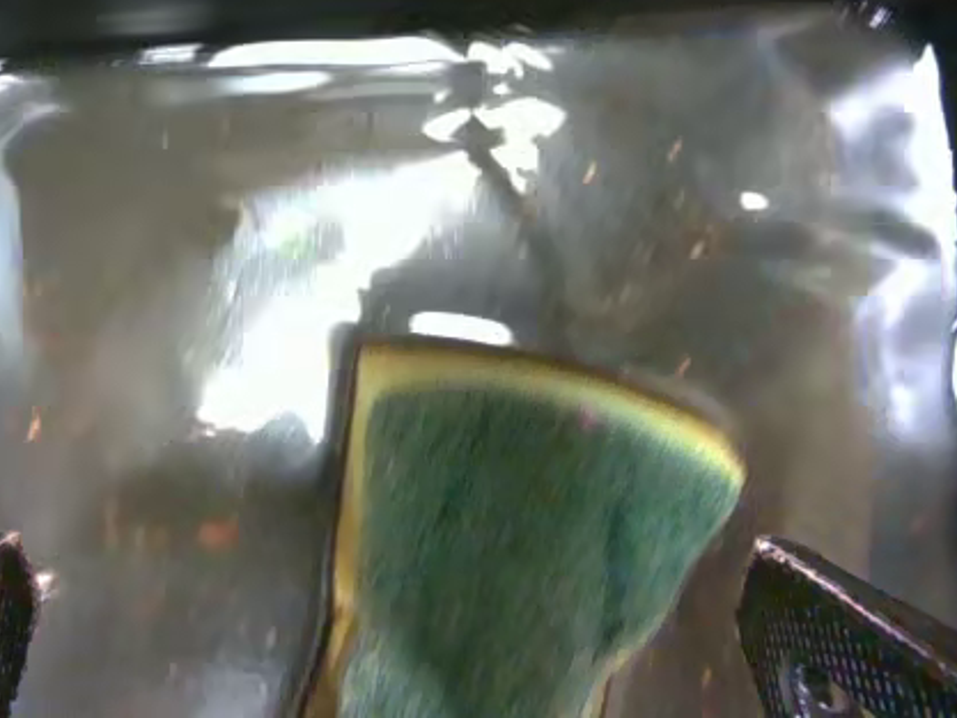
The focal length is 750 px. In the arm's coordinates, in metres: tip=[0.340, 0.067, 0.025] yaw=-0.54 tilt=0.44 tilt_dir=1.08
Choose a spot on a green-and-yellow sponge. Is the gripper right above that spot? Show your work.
Green-and-yellow sponge: at (540, 524)
Going straight down, the gripper lands at: (385, 533)
Gap right in the picture ≈ 0.022 m
Gap up in the picture ≈ 0.003 m
Picture right, in the arm's axes = (cos(yaw), sin(yaw)) = (cos(-0.54), sin(-0.54)) = (0.858, -0.514)
Picture up, in the arm's axes = (-sin(yaw), cos(yaw)) = (0.514, 0.858)
Move = gap right * picture right + gap up * picture up = 0.022 * (0.858, -0.514) + 0.003 * (0.514, 0.858) = (0.020, -0.009) m
Target = tip + move = (0.340, 0.067) + (0.020, -0.009) = (0.360, 0.058) m
Length of the move = sqrt(0.020^2 + (-0.009)^2) = 0.022 m
Lined up (within 0.02 m)? 0.022 >= 0.02, so no
